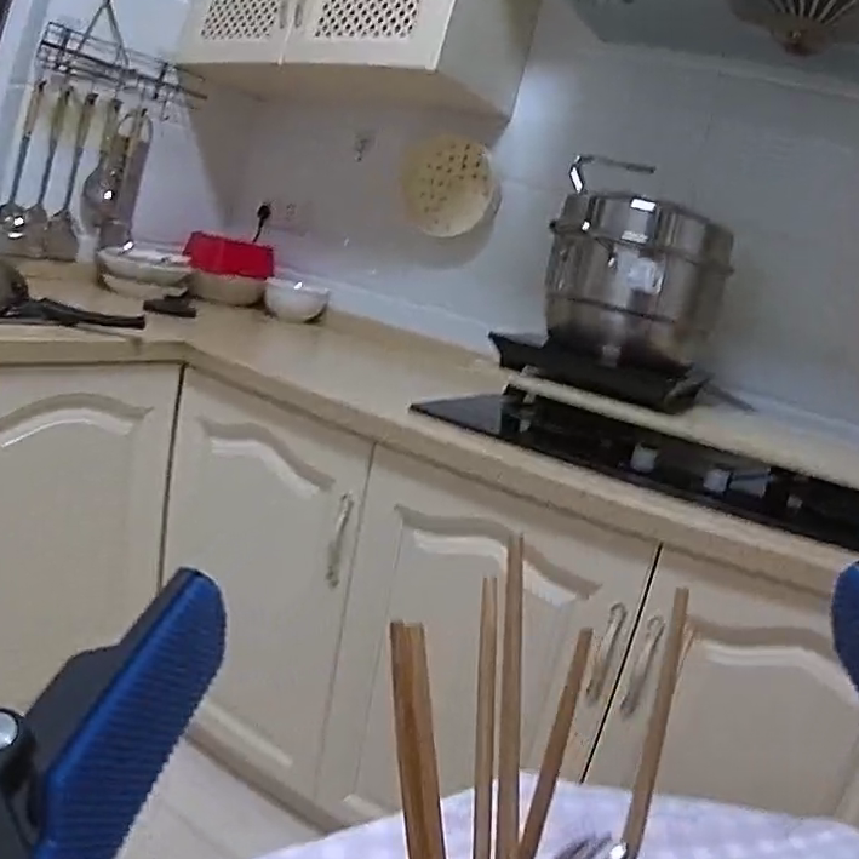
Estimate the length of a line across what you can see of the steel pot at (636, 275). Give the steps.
Real size ≈ 26.9 cm
Opposite edges: (553, 242), (722, 290)
Apparent size = √((722 - 553)² + (290 - 242)²) = 176 px
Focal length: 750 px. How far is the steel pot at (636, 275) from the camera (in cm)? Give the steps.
Distance = focal length · real size / apparent size = 750 · 26.9 / 176 = 114.6 cm
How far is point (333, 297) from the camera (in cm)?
172.0
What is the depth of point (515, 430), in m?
1.058
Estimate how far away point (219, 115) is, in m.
1.713
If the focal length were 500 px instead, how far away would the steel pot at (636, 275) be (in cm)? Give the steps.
Distance = focal length · real size / apparent size = 500 · 26.9 / 176 = 76.4 cm
